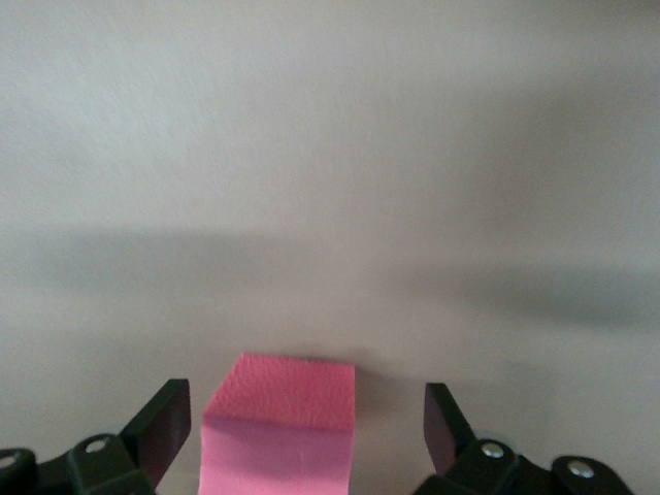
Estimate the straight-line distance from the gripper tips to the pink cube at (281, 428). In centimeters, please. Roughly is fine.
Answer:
2 cm from the fingertips.
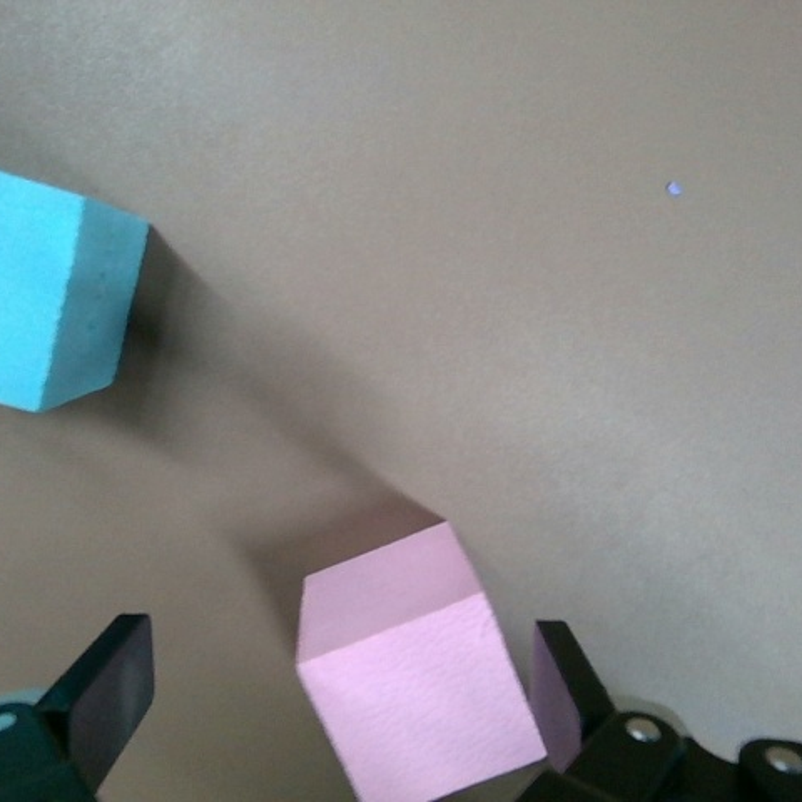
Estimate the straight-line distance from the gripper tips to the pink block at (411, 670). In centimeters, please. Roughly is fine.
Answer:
4 cm from the fingertips.
